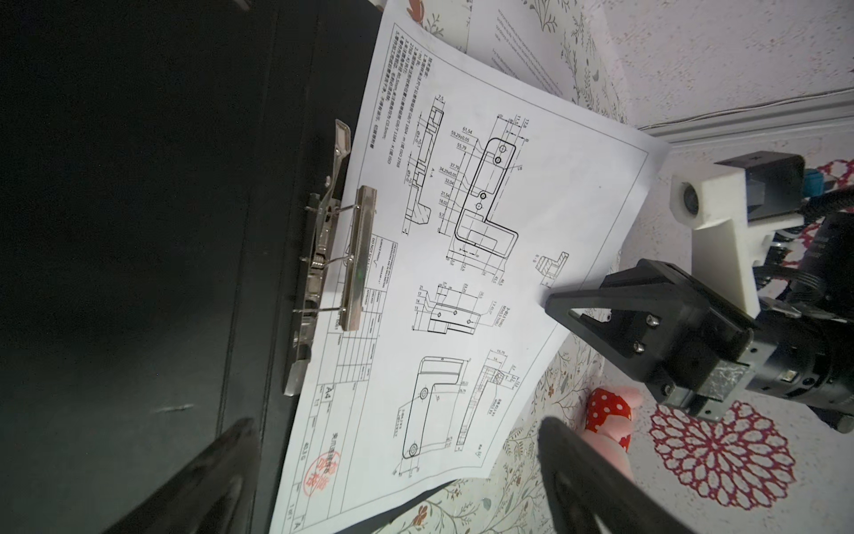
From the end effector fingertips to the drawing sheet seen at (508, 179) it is 183mm.
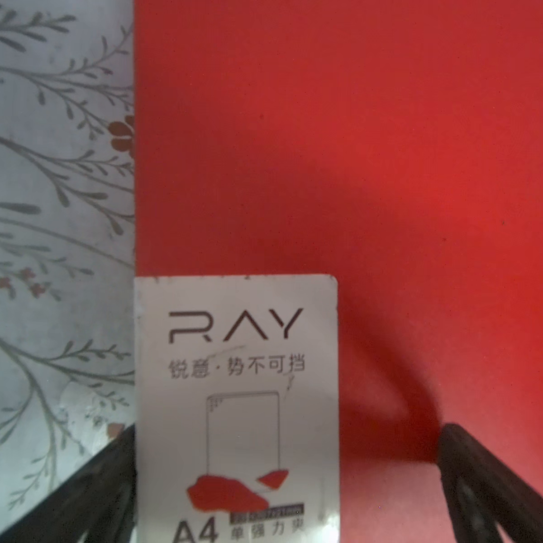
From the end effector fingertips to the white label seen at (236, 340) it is 36mm.
